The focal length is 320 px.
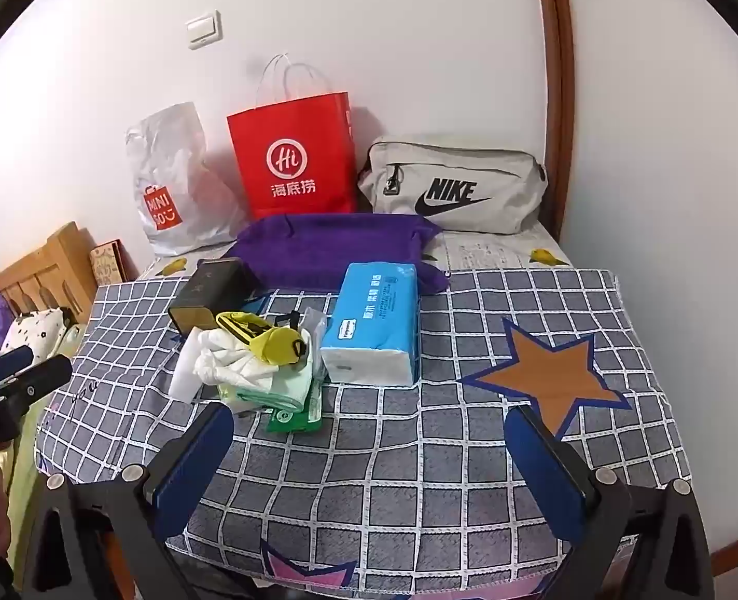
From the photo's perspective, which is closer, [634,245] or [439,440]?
[439,440]

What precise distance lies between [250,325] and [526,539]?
0.337 metres

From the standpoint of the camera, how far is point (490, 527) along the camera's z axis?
0.650 feet

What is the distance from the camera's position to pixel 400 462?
9.35 inches

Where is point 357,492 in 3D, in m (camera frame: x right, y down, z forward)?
(-0.009, 0.153, 0.222)

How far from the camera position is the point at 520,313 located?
39.1 cm

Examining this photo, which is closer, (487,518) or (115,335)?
(487,518)

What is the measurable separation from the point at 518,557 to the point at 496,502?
0.183 ft

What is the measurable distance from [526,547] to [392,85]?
78.8cm

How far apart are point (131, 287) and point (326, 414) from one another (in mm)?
508

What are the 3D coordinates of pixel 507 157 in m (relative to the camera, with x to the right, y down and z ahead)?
(0.270, -0.281, 0.540)

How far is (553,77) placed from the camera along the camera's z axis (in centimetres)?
50.9

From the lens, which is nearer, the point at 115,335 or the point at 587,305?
the point at 587,305

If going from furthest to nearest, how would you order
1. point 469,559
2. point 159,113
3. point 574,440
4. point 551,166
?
point 551,166 > point 159,113 > point 574,440 > point 469,559

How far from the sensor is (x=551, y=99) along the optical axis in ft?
1.816

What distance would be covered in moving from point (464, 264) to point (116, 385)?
1.868ft

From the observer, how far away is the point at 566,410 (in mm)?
261

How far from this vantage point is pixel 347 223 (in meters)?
0.611

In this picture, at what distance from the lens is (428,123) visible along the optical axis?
63.6 cm

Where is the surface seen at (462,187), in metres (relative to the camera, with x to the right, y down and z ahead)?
(0.173, -0.210, 0.548)

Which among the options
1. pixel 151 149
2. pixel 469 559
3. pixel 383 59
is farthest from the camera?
pixel 383 59

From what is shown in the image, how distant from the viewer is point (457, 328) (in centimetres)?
38.2

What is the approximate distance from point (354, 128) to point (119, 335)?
0.639 m
